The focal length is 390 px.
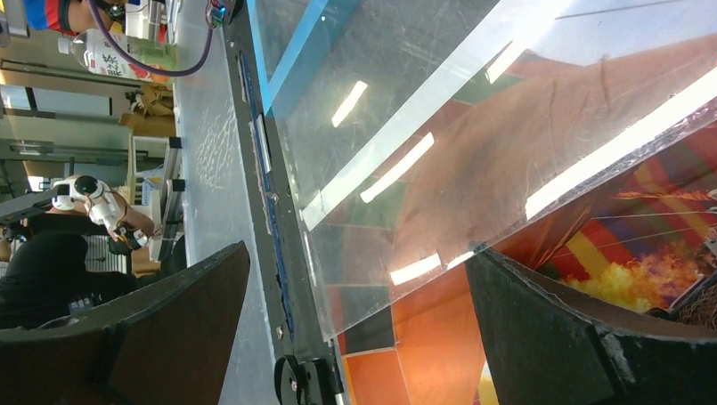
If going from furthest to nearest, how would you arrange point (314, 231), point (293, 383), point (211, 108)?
point (211, 108) > point (293, 383) > point (314, 231)

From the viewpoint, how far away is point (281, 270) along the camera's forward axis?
0.351 metres

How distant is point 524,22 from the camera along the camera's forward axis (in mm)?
141

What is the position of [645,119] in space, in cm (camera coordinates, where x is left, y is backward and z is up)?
(-8.2, -10.9, 2.4)

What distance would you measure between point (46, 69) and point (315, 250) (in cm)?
681.9

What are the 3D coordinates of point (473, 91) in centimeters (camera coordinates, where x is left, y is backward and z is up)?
(-4.8, -16.1, 4.7)

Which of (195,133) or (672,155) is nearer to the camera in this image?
(672,155)

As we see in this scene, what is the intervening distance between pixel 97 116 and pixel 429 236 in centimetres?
666.9

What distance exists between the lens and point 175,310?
91 millimetres

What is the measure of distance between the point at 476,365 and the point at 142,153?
5932 mm

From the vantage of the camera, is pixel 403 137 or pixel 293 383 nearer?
pixel 403 137

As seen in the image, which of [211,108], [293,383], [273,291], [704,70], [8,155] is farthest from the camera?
[8,155]

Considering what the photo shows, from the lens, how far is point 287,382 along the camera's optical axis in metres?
0.316

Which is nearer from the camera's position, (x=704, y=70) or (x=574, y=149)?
(x=704, y=70)

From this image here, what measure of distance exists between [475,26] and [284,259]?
0.251 metres

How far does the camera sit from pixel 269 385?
385 millimetres

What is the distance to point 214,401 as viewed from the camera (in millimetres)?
114

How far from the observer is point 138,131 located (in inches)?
207.44

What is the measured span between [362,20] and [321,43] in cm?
4.2

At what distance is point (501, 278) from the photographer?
112 mm

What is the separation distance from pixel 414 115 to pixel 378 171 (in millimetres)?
39

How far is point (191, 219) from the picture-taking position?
2.448ft

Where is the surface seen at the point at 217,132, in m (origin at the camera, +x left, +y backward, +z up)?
(0.204, -0.560, 0.102)
